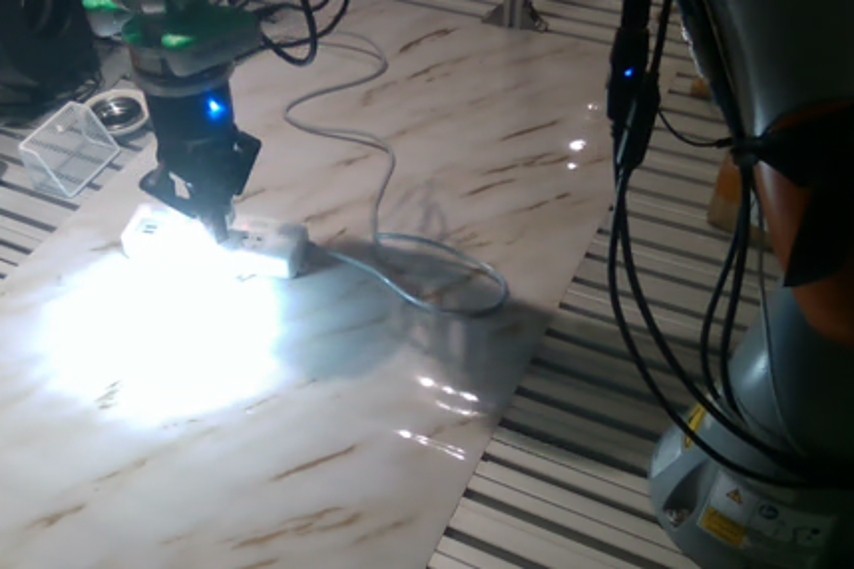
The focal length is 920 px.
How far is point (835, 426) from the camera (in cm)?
65.2
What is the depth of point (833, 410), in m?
0.653
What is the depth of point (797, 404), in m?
0.661
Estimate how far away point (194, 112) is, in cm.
78.8
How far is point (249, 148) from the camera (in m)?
0.881
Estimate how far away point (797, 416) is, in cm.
66.0
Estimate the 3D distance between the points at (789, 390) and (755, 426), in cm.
3.6
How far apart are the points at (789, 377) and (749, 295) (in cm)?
7.8
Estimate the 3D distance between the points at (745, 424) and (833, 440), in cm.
6.0
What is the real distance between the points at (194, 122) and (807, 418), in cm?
54.5
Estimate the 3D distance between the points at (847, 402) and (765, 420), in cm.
5.5
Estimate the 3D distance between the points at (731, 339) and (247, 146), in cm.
47.3
